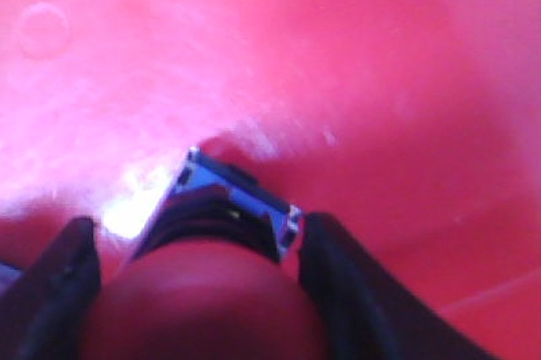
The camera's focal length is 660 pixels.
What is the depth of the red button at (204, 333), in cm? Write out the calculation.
Actual size ≈ 3.3 cm
Edge pixels: (84, 333), (323, 333)
Size in the image = 323 - 84 = 239 px
Distance from the camera = focal length · actual size / size in the image = 660 · 3.3 / 239 = 9.1 cm
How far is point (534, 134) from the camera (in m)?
0.169
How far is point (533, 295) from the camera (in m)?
0.164
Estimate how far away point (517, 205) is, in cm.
16.8
